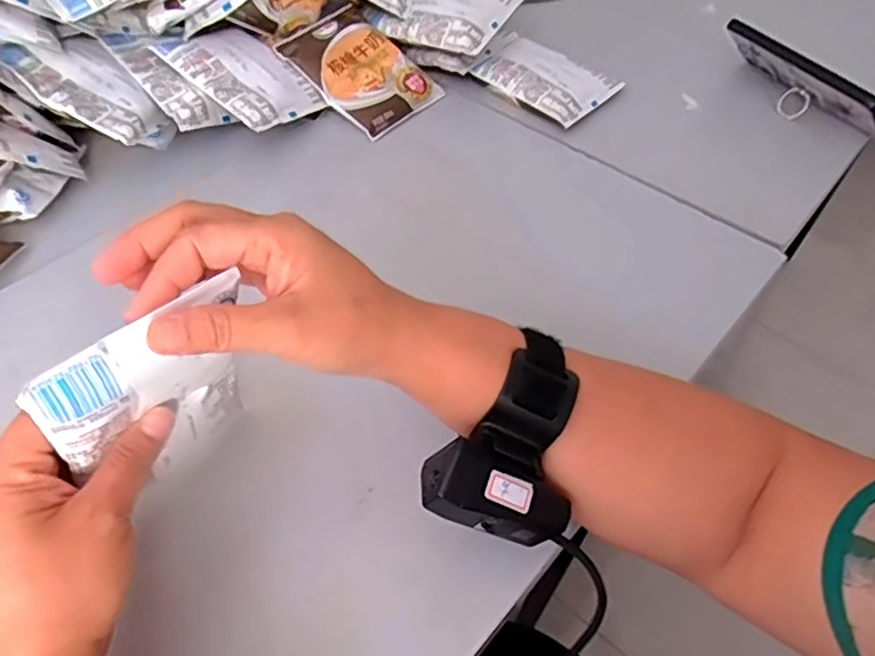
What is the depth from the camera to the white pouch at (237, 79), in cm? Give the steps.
Edges: (150, 45), (325, 106)
True size across the view ≈ 16.4 cm
Size in pixels = √((325 − 150)² + (106 − 45)²) = 185 px
Focal length ≈ 640 px
Distance = focal length × true size / size in pixels = 640 × 16.4 / 185 = 56.7 cm
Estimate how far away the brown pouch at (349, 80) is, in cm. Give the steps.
Edges: (274, 44), (444, 94)
True size across the view ≈ 16.6 cm
Size in pixels = √((444 − 274)² + (94 − 44)²) = 177 px
Distance = focal length × true size / size in pixels = 640 × 16.6 / 177 = 60.0 cm
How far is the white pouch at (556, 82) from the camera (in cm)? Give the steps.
Edges: (470, 72), (623, 86)
True size across the view ≈ 14.9 cm
Size in pixels = √((623 − 470)² + (86 − 72)²) = 154 px
Distance = focal length × true size / size in pixels = 640 × 14.9 / 154 = 61.9 cm
